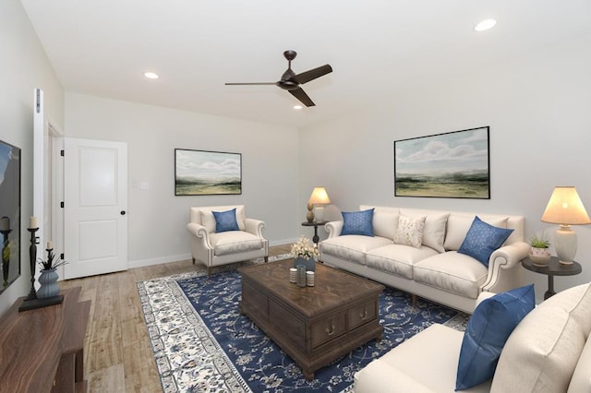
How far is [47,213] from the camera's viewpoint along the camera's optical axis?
3406 millimetres

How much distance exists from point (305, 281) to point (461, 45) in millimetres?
2744

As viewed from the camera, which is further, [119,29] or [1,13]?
[119,29]

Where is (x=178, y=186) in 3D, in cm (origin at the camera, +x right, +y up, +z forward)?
(-204, 17, 479)

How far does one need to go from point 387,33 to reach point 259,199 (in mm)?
3912

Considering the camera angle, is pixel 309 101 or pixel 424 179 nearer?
pixel 309 101

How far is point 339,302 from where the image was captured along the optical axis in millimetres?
2039

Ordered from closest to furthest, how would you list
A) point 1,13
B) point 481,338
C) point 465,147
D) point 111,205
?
point 481,338 < point 1,13 < point 465,147 < point 111,205

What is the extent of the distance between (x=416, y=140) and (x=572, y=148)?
163 cm

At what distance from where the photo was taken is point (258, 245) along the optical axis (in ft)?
13.9

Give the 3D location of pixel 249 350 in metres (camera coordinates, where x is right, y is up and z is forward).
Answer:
(-0.36, -1.22, 2.18)

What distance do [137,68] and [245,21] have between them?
162 cm

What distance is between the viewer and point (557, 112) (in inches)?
108

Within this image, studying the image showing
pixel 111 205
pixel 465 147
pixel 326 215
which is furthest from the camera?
pixel 326 215

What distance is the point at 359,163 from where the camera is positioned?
15.8ft

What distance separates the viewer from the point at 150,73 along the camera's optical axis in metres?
3.27

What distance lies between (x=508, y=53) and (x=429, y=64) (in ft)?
2.53

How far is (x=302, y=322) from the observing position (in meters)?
1.95

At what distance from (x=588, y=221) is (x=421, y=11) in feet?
7.33

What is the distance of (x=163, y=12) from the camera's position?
219cm

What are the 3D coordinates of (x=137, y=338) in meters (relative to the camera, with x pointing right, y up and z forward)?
(-1.36, -1.22, 2.35)

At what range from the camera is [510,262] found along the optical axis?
7.98ft

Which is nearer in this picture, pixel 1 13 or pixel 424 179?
pixel 1 13
